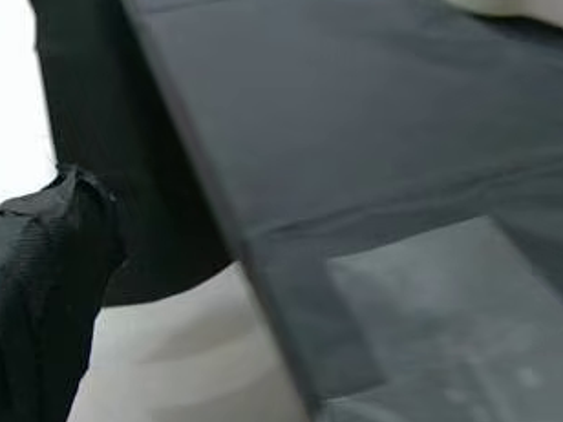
**Question:** What is the depth value of the spot at pixel 201,117? Reply in plain English.
**Answer:** It's roughly 30.2 cm from the lens.

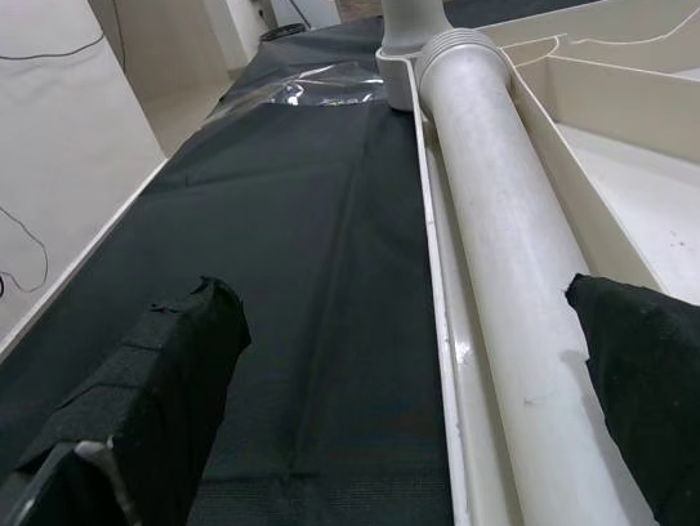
**Question:** What is the depth value of the spot at pixel 212,364? Reply in plain English.
**Answer:** It's roughly 8.9 cm from the lens.

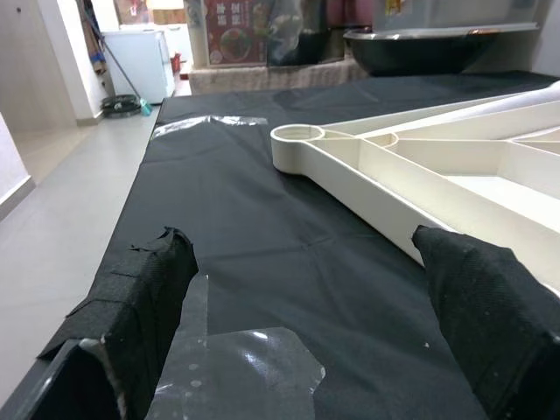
**Question:** What is the depth value of the spot at pixel 383,260? Reply in plain English.
**Answer:** It's roughly 24.1 cm from the lens.

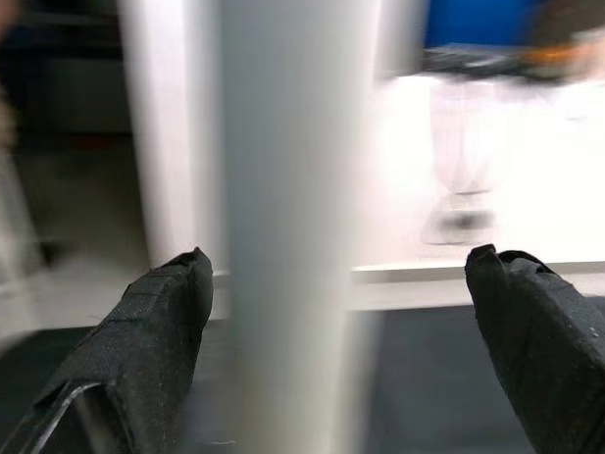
**Question:** What is the depth value of the spot at pixel 492,318? Reply in plain English.
**Answer:** It's roughly 8.8 cm from the lens.

